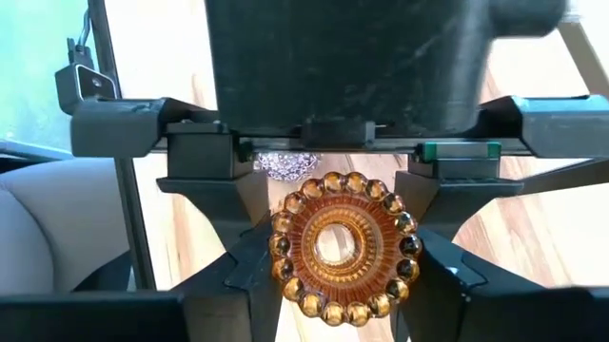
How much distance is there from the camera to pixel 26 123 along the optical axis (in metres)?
1.29

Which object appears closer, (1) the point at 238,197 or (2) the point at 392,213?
(2) the point at 392,213

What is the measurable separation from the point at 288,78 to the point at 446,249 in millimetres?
55

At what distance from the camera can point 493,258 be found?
26.1cm

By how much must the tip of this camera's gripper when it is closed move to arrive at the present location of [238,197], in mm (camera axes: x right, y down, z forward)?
(-38, -9, 7)

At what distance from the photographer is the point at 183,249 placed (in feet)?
1.01

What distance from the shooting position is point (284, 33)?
56mm

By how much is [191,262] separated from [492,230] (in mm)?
279

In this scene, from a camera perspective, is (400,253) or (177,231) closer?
(400,253)

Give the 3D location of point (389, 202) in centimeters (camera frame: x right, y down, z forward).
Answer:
(2.0, 0.8, 7.9)

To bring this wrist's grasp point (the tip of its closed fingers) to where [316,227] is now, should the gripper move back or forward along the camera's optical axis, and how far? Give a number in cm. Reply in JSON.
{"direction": "back", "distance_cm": 2.9}

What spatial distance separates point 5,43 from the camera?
136.1 centimetres

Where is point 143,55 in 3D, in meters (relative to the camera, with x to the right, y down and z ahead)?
(-0.191, -0.132, 0.348)

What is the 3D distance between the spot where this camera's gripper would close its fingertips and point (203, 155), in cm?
5.6

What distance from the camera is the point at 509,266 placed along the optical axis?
0.26 metres

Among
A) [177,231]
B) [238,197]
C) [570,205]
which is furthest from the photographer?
[177,231]

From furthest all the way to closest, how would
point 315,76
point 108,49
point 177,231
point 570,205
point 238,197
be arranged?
point 108,49, point 177,231, point 570,205, point 238,197, point 315,76

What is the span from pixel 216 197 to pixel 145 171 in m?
0.25

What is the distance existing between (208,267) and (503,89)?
30.7cm

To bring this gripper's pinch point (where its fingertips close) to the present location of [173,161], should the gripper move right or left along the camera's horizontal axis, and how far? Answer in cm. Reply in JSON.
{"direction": "left", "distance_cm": 6.1}

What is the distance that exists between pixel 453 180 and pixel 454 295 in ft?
0.18

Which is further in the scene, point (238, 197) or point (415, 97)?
point (238, 197)

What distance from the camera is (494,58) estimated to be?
0.29 meters

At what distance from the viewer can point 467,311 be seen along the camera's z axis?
0.06m

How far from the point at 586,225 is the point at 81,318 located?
33.6 cm

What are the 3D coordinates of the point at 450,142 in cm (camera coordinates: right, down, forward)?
(5.0, -1.0, 11.1)

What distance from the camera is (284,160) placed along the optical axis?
0.26m
